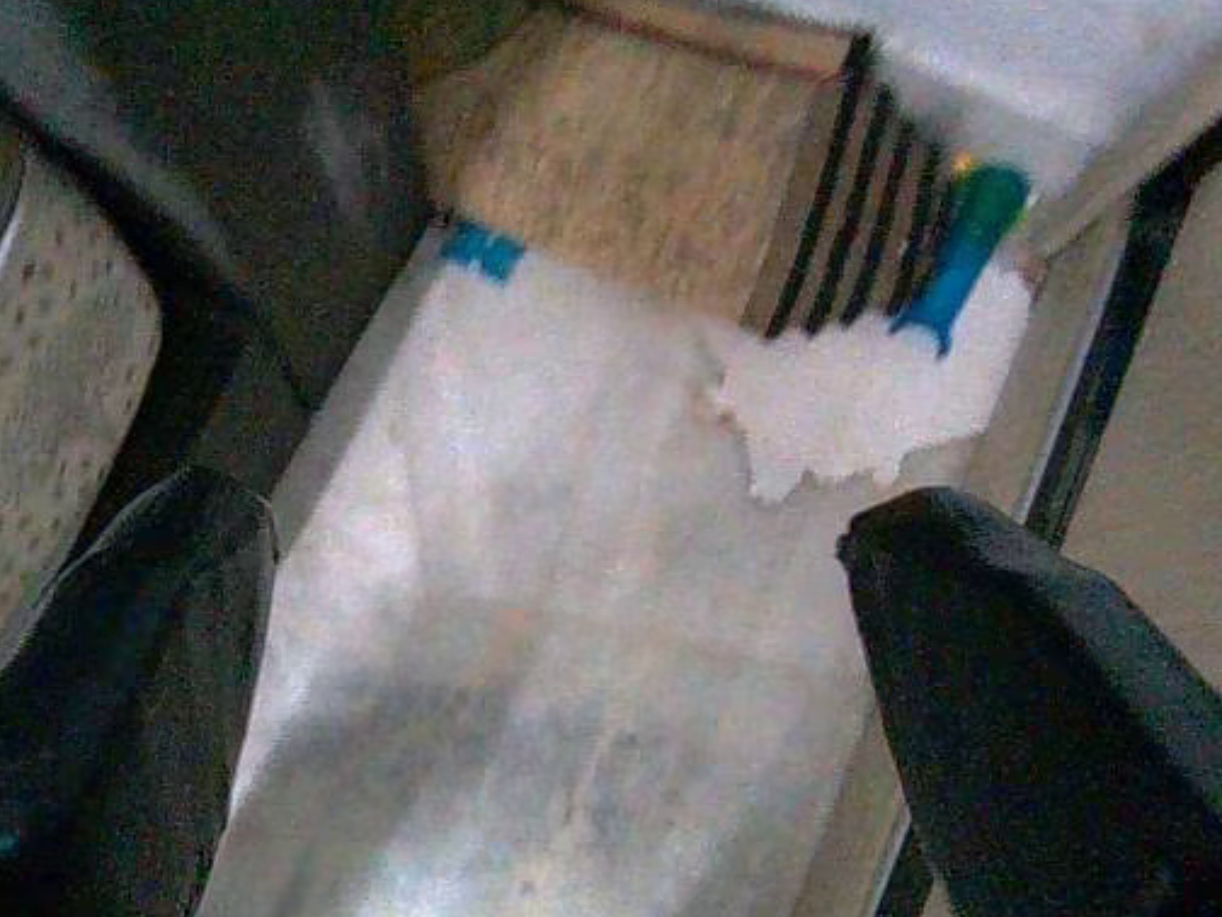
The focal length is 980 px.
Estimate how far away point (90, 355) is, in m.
0.486
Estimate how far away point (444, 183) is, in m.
0.744
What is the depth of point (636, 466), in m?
0.744
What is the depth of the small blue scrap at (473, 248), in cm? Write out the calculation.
Actual size ≈ 5.8 cm
Edges: (449, 237), (515, 267)
Size in the image = √((515 - 449)² + (267 - 237)²) = 72 px
Distance from the camera = focal length · actual size / size in the image = 980 · 5.8 / 72 = 78.9 cm
